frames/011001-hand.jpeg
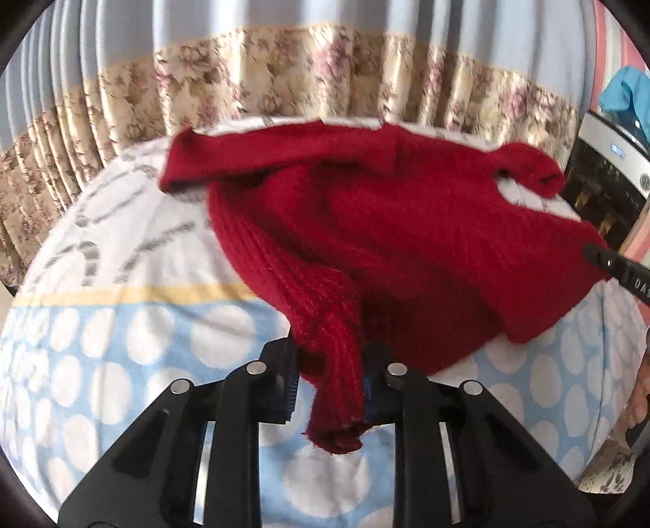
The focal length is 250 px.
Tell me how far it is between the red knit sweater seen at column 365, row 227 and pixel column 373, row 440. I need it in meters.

About 0.160 meters apart.

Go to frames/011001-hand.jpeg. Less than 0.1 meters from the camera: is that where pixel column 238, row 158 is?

No.

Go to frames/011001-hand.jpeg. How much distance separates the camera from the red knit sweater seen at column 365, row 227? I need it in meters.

Close to 0.207 meters.

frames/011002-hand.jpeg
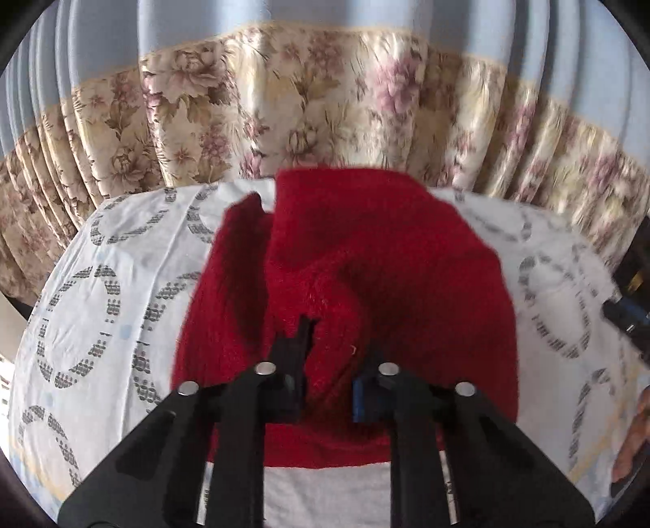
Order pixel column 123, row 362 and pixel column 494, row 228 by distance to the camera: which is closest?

Pixel column 123, row 362 is in front.

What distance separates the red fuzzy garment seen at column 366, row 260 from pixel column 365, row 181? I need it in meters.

I'd say 0.093 meters.

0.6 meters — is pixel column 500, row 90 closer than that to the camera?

Yes.

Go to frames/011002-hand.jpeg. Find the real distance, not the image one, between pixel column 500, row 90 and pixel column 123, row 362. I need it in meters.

They're about 0.657 meters apart.

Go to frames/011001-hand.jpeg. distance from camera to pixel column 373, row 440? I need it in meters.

0.113 meters from the camera.

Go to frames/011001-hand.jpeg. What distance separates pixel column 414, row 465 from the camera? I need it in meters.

Pixel column 414, row 465 sits about 0.040 meters away.

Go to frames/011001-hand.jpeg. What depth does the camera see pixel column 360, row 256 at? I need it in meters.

Roughly 0.179 meters from the viewpoint.

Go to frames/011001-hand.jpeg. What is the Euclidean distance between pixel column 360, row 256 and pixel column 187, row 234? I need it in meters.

0.170 meters or so.

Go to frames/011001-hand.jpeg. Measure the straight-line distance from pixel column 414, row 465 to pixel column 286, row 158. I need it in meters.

I'd say 0.265 meters.

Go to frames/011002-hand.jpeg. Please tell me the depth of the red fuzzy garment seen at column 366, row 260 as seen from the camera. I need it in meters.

That's 0.144 meters.

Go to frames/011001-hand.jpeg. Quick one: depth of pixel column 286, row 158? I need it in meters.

0.246 meters from the camera.

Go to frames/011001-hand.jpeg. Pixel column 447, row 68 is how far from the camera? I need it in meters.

That's 0.527 meters.

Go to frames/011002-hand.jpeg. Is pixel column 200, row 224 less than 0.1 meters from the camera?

No.

